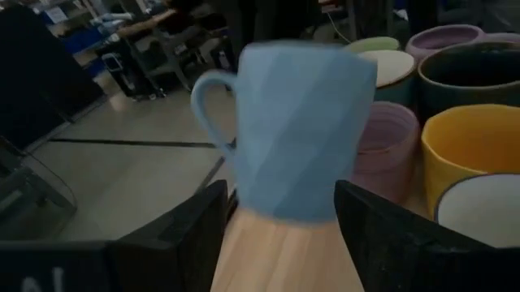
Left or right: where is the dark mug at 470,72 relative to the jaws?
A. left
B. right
B

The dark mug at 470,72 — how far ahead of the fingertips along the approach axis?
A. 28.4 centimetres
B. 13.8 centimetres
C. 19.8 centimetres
C

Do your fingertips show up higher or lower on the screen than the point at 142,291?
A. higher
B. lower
A

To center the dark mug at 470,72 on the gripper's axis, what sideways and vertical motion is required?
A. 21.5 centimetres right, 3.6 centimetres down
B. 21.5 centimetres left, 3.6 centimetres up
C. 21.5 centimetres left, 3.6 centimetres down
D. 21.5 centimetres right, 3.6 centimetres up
D

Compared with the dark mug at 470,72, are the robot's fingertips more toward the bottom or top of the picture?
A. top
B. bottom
B

